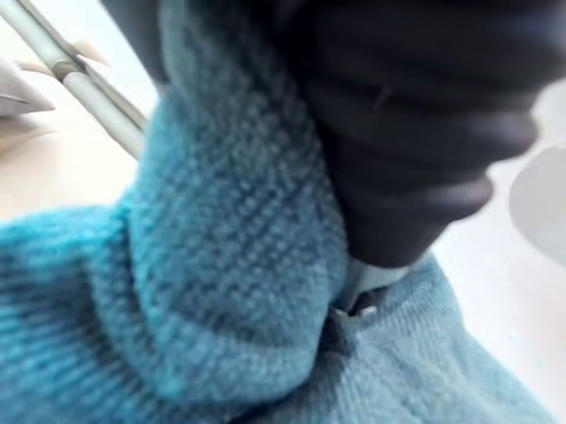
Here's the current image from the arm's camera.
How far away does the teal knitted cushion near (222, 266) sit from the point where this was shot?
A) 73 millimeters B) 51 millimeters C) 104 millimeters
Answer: B
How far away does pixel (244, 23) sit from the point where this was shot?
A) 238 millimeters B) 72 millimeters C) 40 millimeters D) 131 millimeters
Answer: C
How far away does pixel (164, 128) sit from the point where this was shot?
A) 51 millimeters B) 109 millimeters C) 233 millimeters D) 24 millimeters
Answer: A
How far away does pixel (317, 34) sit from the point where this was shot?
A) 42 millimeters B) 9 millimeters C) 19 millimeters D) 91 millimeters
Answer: A
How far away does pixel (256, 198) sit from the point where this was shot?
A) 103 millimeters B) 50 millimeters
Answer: B
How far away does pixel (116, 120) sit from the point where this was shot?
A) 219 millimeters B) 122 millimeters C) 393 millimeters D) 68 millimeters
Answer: C
